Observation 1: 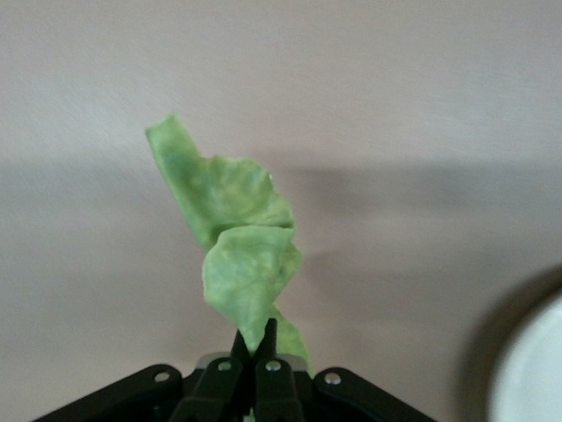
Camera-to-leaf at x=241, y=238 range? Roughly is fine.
133 millimetres.
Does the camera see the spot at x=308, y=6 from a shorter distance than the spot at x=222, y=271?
No.
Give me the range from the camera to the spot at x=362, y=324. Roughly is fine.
252 millimetres.
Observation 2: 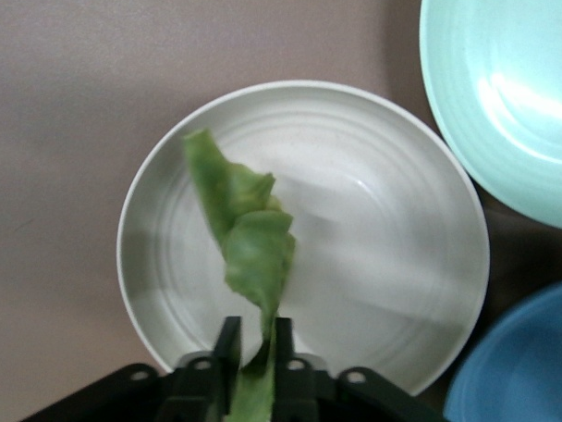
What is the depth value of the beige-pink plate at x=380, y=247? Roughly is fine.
198 millimetres.
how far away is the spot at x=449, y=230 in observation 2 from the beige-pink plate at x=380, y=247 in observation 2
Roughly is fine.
37 millimetres.
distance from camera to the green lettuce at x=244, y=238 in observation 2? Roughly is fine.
153 millimetres.
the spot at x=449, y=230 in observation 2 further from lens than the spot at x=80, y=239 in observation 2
No.
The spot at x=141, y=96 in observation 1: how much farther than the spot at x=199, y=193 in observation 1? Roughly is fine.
91 millimetres.
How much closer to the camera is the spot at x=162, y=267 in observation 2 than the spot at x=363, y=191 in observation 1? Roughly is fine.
32 millimetres.
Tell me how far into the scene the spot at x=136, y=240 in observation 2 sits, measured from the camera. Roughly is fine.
196 millimetres.
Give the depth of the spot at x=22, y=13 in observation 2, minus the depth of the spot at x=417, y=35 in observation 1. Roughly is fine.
-30 millimetres.
